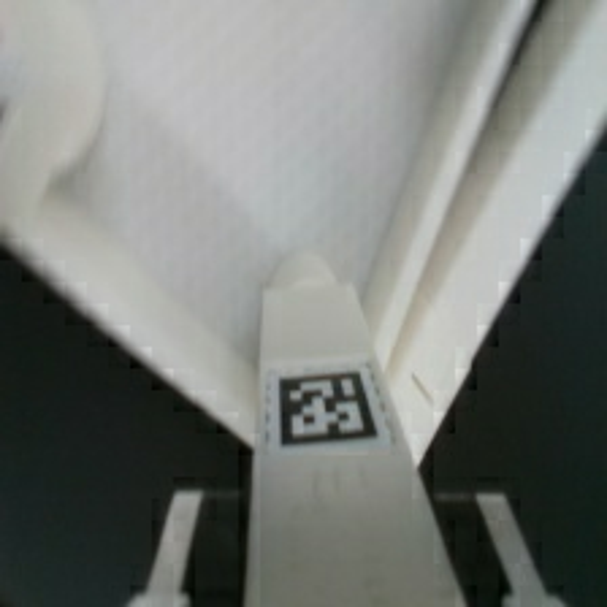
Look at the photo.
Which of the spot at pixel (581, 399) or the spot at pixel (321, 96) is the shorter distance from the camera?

The spot at pixel (321, 96)

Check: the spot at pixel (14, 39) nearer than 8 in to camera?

Yep

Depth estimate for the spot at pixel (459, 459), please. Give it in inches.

About 7.7 in

